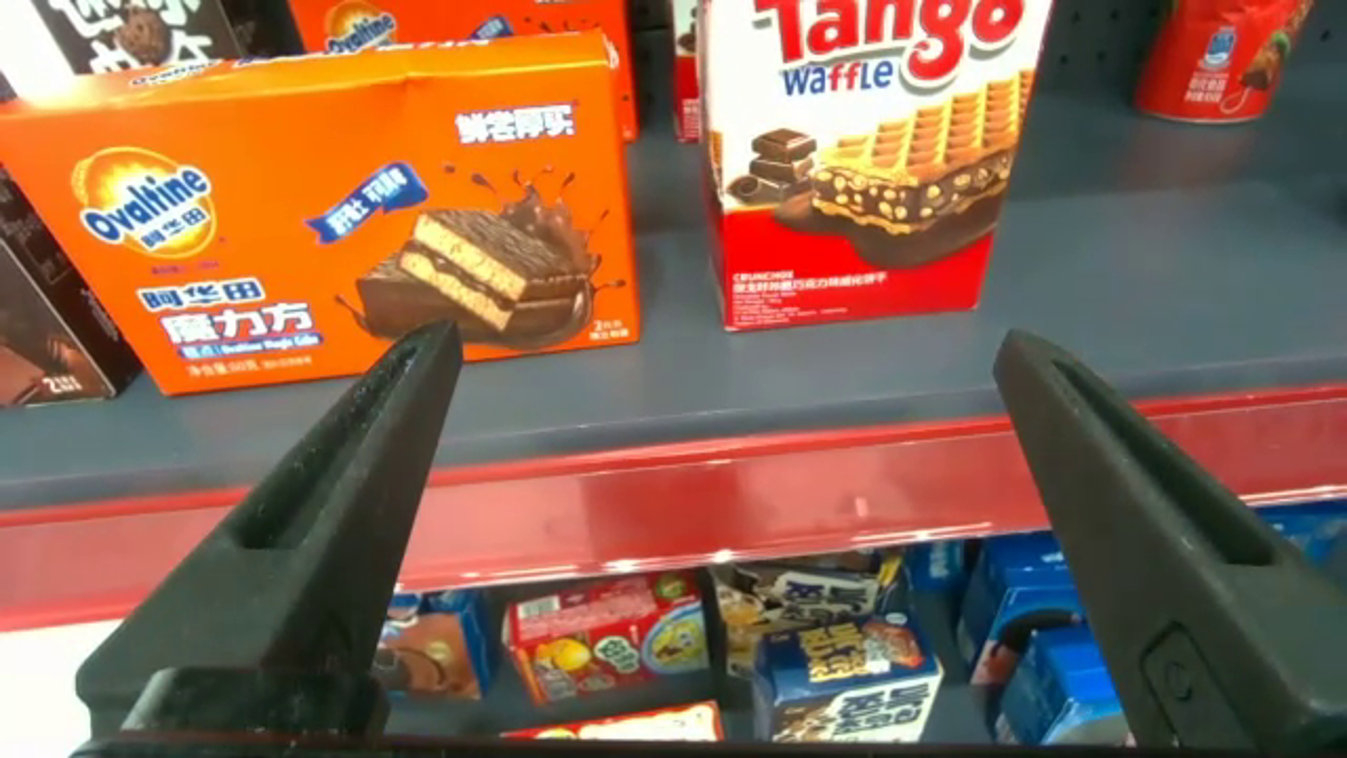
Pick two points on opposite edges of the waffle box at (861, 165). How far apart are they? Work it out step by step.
Physical size ≈ 9.9 cm
Edges: (710, 165), (1011, 165)
Size in pixels = 1011 − 710 = 301 px
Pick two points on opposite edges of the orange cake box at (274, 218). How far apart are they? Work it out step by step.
Physical size ≈ 17.0 cm
Edges: (61, 243), (624, 179)
Size in pixels = √((624 − 61)² + (243 − 179)²) = 567 px
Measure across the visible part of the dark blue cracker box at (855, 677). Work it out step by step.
Physical size ≈ 11.0 cm
Edges: (752, 677), (939, 677)
Size in pixels = 939 − 752 = 187 px
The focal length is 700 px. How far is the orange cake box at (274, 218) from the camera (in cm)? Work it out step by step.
Distance from the camera = focal length × physical size ÷ size in pixels = 700 × 17.0 ÷ 567 = 21.0 cm
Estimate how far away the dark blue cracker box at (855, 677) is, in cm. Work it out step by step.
Distance from the camera = focal length × physical size ÷ size in pixels = 700 × 11.0 ÷ 187 = 41.2 cm
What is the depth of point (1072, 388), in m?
0.11
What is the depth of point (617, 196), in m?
0.22
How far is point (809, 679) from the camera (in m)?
0.41
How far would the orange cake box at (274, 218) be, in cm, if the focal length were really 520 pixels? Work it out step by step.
Distance from the camera = focal length × physical size ÷ size in pixels = 520 × 17.0 ÷ 567 = 15.6 cm
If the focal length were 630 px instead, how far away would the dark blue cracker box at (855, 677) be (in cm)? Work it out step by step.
Distance from the camera = focal length × physical size ÷ size in pixels = 630 × 11.0 ÷ 187 = 37.1 cm
